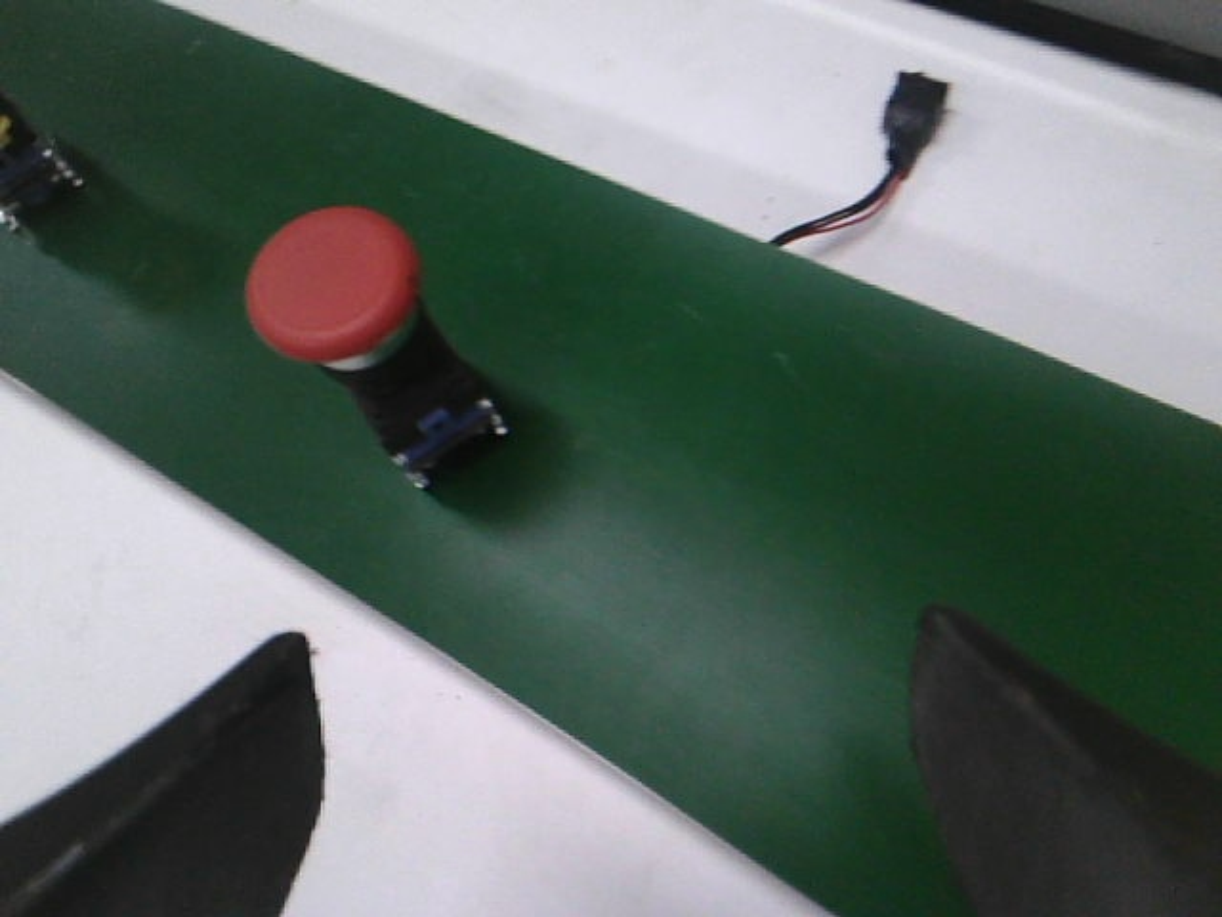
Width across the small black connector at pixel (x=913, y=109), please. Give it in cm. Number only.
2.0

